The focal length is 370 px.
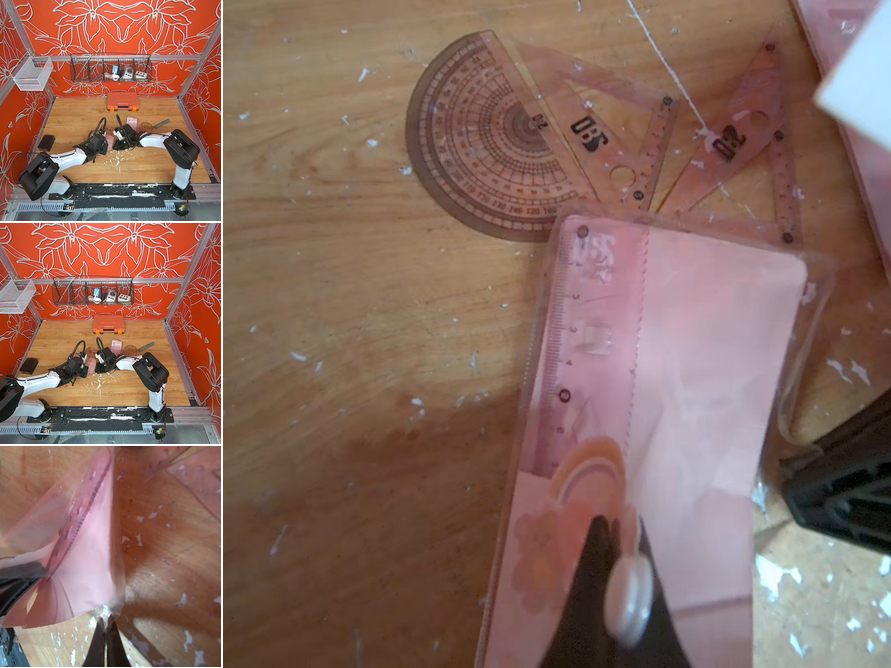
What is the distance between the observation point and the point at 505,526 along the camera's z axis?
12.6cm

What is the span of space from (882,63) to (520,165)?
0.394 feet

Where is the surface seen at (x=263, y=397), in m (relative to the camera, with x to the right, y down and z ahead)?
(-0.093, 0.019, 0.138)

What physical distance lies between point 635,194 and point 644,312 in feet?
0.17

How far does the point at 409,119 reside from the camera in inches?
6.32

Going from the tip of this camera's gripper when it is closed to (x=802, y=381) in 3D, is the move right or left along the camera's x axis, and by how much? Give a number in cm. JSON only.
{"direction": "right", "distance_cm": 8.0}

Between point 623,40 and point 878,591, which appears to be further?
point 623,40

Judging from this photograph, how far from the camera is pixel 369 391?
0.450 feet

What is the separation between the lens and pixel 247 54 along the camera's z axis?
0.17m

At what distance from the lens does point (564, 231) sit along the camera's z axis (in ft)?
0.47

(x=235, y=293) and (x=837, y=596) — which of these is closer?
(x=837, y=596)

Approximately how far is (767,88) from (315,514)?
9.42 inches

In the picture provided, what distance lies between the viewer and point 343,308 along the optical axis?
0.473 ft

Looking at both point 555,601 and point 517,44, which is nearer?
point 555,601

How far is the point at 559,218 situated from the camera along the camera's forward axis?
14.9cm

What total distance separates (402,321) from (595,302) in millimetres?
68

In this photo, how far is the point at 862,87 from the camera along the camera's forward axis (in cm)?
7.7

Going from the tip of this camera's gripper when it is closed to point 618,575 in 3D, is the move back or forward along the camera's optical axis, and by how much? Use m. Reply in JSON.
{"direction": "back", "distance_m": 0.022}

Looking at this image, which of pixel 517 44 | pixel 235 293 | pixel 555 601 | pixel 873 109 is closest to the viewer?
pixel 873 109

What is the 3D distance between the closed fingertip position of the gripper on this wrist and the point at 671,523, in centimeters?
3.5

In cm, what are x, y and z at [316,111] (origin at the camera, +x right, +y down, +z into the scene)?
(-9.3, -8.3, 16.2)

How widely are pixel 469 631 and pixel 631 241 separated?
13.0 centimetres

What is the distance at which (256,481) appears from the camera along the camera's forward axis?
0.13 m

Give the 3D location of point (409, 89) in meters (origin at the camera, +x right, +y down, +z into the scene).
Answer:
(-0.059, -0.095, 0.164)

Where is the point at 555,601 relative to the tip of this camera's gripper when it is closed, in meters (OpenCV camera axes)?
(-0.014, 0.026, 0.019)

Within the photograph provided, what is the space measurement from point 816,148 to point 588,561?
184mm

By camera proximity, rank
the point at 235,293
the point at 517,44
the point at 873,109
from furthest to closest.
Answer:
the point at 517,44 → the point at 235,293 → the point at 873,109
